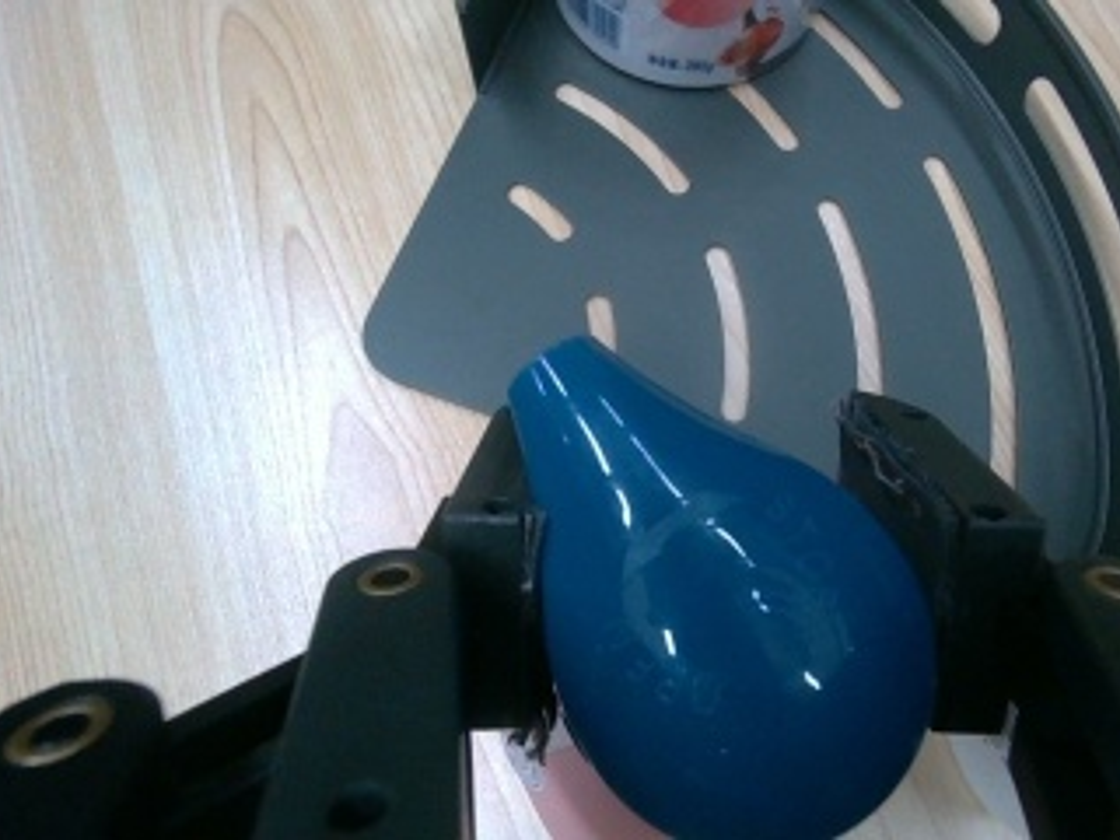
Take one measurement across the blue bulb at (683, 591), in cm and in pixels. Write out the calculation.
Physical size ≈ 3.8 cm
Edges: (545, 612), (905, 558)
Apparent size = √((905 - 545)² + (612 - 558)²) = 364 px
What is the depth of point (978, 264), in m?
0.241
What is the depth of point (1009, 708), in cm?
8.0
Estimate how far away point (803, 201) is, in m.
0.245
